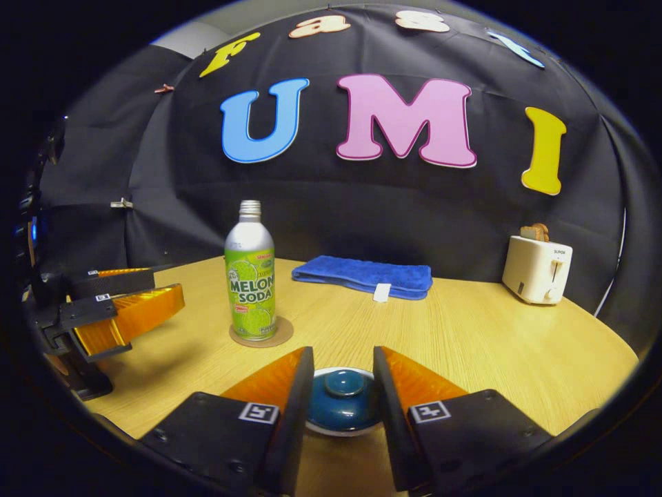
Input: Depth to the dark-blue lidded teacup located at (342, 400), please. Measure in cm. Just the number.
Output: 10.4
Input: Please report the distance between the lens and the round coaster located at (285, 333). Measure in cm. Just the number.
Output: 29.7
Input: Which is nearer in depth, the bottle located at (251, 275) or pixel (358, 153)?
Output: bottle located at (251, 275)
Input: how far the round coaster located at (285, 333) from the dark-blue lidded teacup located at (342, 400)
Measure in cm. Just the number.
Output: 21.0
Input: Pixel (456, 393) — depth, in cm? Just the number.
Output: 6.7
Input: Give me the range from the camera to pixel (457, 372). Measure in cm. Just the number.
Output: 19.5
